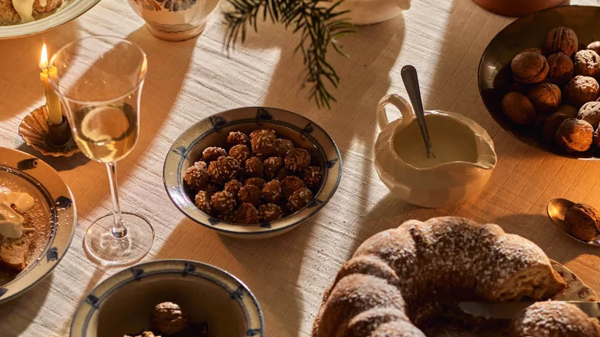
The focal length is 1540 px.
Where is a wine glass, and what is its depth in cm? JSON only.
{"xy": [106, 131], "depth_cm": 136.6}
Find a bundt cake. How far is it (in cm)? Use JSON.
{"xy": [404, 301], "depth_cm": 136.6}
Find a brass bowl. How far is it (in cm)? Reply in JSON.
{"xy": [588, 33], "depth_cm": 161.0}
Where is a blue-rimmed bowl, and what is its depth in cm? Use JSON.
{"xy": [133, 317], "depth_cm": 139.3}
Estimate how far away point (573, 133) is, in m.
1.497
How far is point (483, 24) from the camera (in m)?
1.677
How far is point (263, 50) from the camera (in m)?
1.657
